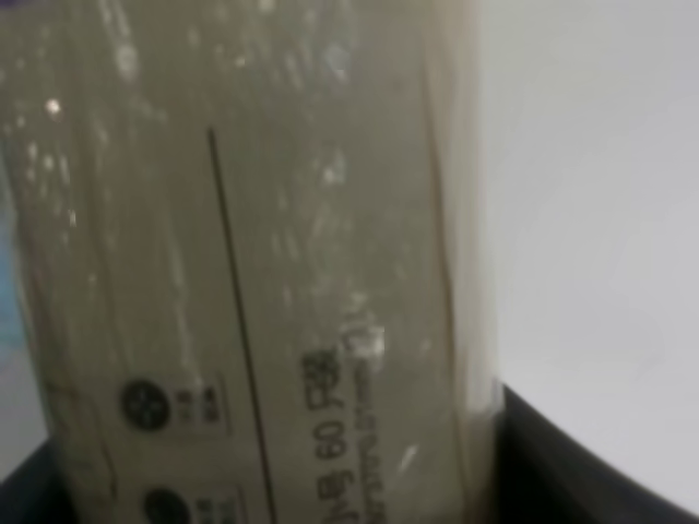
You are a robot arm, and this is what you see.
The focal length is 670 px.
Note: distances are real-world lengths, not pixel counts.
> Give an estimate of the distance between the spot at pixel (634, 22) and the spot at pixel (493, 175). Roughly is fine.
About 92 mm.
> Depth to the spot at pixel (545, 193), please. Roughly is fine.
About 313 mm.
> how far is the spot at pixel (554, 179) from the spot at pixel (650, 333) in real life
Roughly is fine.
About 85 mm.
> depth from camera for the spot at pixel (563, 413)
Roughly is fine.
About 322 mm.
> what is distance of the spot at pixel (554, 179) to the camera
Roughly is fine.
About 313 mm.
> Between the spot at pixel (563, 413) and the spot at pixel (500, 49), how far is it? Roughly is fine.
About 173 mm.
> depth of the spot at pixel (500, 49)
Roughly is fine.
About 309 mm.
